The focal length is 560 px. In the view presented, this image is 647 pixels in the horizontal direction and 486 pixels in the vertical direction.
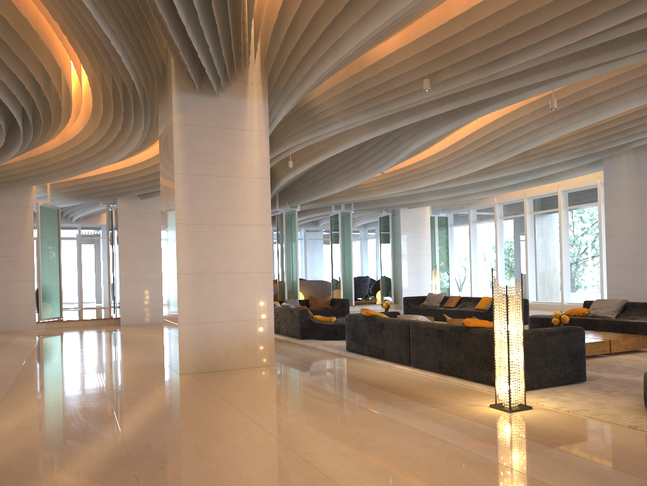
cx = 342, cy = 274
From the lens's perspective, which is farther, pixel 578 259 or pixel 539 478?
pixel 578 259

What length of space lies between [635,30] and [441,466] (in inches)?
187

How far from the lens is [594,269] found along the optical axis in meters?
15.6

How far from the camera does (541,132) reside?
32.8 feet

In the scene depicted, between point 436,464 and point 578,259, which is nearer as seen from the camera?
point 436,464

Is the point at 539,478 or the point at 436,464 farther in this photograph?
the point at 436,464

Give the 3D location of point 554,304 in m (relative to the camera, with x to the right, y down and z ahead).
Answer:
(6.28, 0.85, 16.63)

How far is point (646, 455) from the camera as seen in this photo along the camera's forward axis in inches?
136

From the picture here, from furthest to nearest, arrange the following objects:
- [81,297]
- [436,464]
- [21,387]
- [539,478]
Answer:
1. [81,297]
2. [21,387]
3. [436,464]
4. [539,478]

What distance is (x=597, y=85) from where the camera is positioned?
27.0 feet

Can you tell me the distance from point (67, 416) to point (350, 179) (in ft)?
33.9

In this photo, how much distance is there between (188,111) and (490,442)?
543 cm

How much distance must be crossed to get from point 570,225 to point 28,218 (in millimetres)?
15031

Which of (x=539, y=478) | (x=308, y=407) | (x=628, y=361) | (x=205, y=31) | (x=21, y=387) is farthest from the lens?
(x=628, y=361)

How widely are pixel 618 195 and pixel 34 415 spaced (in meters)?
11.3

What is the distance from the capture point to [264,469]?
3.40 meters

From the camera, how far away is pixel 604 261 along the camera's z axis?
1507 cm

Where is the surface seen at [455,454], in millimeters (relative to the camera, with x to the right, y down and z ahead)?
(721, 1145, 3596)

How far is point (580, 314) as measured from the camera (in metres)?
10.2

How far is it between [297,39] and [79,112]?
16.7 feet

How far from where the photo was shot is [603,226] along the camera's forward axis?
15059 mm

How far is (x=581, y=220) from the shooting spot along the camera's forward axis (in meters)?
15.9

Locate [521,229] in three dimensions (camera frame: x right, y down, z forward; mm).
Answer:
(5750, -1478, 18032)
